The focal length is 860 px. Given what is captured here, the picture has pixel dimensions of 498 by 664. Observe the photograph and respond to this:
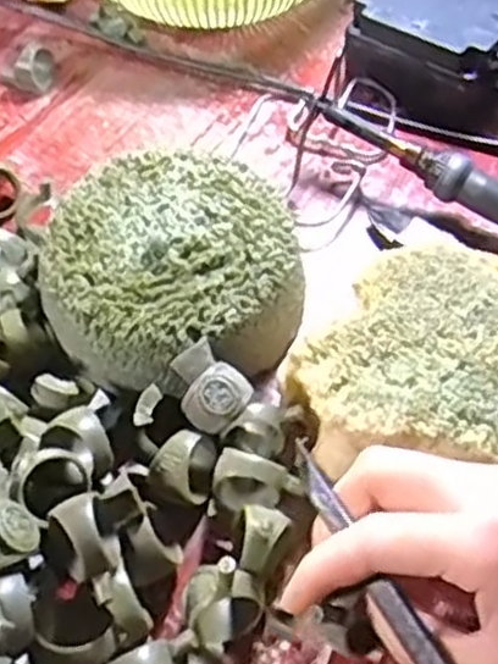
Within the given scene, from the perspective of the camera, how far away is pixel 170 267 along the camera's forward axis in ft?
1.10

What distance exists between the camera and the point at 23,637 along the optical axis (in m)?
0.27

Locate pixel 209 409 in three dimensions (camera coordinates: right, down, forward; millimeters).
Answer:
(-14, 28, 317)

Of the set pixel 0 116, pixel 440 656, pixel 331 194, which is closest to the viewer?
pixel 440 656

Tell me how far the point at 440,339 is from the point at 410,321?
1.3 cm

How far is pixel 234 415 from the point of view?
12.50 inches

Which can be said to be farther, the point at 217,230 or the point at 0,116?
the point at 0,116

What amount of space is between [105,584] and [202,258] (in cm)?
12.5

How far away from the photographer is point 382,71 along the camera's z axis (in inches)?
17.68

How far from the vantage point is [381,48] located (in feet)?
1.42

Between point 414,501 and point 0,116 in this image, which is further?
point 0,116

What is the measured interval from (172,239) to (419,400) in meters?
0.12

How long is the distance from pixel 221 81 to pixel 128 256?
0.18 m

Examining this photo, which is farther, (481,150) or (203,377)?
(481,150)

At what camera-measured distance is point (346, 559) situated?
25.5 centimetres

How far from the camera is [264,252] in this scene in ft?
1.11

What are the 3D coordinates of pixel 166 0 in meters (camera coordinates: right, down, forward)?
(-0.046, -0.182, 0.459)

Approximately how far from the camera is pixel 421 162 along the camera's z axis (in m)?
0.39

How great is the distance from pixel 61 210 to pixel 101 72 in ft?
0.52

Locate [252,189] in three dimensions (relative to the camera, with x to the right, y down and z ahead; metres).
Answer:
(0.001, -0.060, 0.358)

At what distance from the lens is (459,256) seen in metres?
0.34

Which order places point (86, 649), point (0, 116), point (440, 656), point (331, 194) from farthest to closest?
1. point (0, 116)
2. point (331, 194)
3. point (86, 649)
4. point (440, 656)

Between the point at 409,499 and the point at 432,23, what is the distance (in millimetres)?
258
